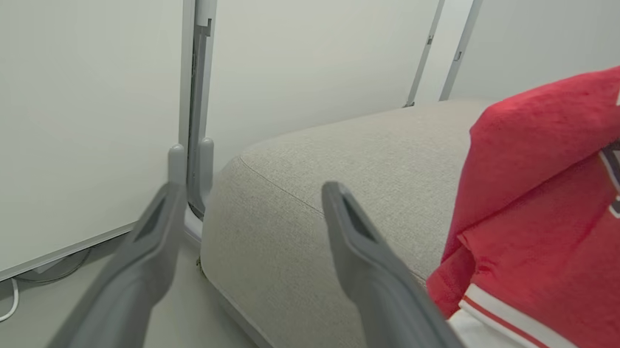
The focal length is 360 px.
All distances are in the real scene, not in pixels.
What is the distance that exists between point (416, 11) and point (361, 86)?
0.34m

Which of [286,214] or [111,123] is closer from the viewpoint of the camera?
[286,214]

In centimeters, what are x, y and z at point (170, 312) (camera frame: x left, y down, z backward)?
(26.1, 26.3, -65.4)

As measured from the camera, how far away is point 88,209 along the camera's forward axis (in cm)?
64.2

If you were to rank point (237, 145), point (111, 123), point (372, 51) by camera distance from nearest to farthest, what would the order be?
point (111, 123), point (237, 145), point (372, 51)

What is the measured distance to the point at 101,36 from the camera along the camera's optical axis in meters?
0.54

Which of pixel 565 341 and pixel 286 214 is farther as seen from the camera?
pixel 286 214

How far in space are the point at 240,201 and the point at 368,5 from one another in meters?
0.81

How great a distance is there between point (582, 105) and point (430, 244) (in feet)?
0.75

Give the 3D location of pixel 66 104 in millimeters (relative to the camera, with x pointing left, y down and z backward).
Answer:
(392, -113, -534)

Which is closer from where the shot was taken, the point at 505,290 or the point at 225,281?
the point at 505,290

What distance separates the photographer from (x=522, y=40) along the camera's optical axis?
1237mm

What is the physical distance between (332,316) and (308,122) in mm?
750

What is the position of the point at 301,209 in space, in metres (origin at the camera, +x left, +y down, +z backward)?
(0.011, 0.044, -0.454)

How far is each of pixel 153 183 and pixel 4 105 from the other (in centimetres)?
31.6

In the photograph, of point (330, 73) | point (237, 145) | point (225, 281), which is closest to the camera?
point (225, 281)

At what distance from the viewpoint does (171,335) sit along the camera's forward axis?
616 millimetres

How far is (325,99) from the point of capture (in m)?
1.10

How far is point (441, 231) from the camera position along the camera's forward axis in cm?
41.0

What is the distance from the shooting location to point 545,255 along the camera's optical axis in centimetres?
22.1

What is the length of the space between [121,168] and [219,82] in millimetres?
275

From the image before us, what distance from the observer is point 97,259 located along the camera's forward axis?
2.354 ft

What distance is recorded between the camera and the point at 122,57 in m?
0.58
